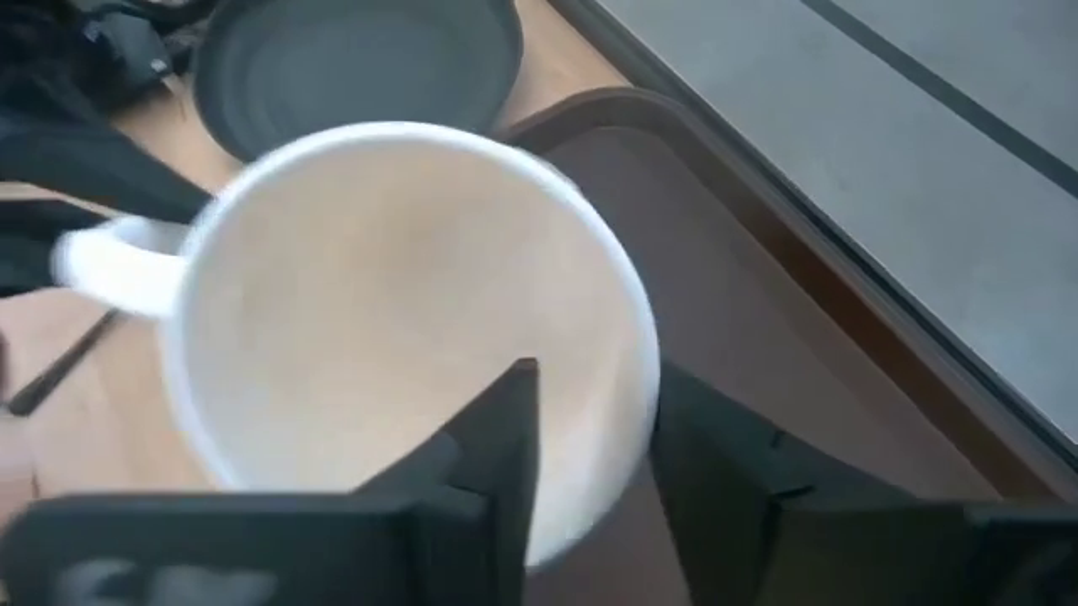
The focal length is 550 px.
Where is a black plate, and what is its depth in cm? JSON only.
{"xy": [312, 66], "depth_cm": 45.0}
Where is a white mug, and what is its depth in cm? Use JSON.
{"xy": [401, 260], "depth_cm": 11.5}
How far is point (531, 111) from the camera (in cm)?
42.5
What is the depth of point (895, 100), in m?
1.61
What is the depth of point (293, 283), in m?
0.10
